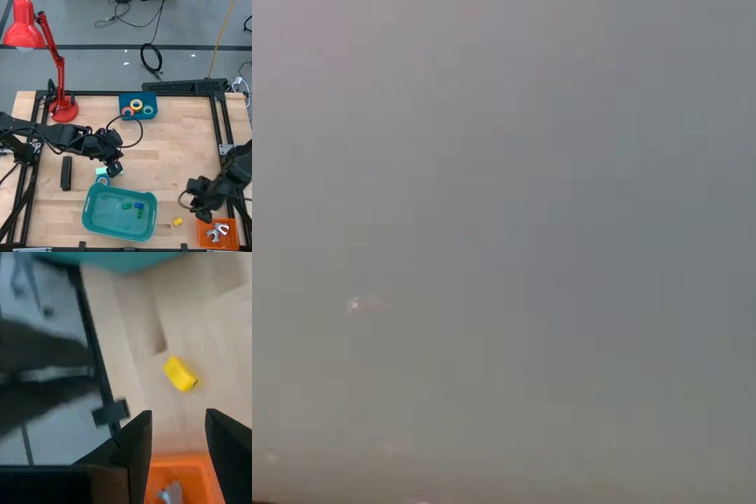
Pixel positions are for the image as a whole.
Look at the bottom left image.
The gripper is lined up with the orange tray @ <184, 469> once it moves 20 mm right and 123 mm down.
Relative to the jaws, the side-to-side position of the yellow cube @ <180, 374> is 13 mm right.
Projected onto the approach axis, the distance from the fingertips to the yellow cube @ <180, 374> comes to 113 mm.
